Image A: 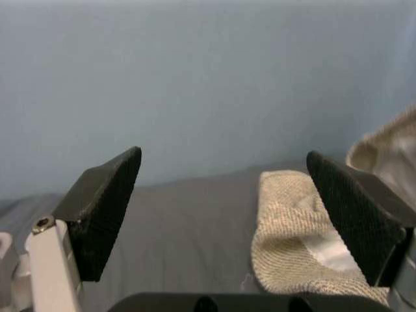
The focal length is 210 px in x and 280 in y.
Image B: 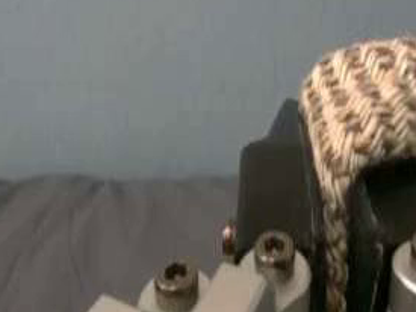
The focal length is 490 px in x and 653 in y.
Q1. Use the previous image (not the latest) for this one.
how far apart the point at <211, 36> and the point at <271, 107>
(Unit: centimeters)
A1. roughly 22.9 cm

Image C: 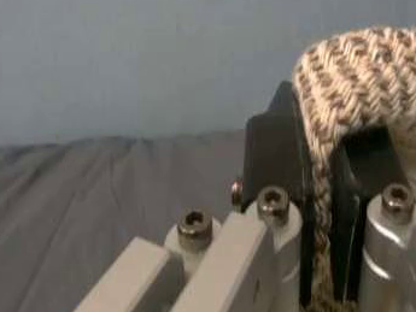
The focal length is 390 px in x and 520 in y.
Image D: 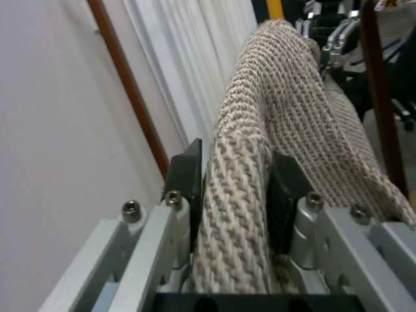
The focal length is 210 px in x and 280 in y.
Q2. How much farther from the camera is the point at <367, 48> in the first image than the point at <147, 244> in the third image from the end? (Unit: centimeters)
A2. 13.2 cm

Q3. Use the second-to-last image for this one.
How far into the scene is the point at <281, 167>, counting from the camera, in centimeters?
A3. roughly 10.0 cm

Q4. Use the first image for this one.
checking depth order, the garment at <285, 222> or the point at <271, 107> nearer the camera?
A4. the garment at <285, 222>

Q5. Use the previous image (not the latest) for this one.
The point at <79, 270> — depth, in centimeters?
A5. roughly 42.1 cm

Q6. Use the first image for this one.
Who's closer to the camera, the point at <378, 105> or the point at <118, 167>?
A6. the point at <118, 167>

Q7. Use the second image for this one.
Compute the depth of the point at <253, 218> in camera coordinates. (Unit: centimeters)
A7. roughly 10.2 cm

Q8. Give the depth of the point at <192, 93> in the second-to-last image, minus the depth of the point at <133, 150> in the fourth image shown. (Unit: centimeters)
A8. -26.5 cm

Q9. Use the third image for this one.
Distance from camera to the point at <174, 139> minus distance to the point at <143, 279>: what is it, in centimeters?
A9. roughly 51.7 cm

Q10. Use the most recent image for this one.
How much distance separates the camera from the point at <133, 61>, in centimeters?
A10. roughly 103.5 cm

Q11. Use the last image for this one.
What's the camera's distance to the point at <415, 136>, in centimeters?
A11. roughly 138.5 cm

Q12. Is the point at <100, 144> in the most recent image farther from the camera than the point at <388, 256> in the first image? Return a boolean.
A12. true

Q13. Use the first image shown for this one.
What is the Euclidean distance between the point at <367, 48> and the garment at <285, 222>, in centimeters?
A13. roughly 59.3 cm

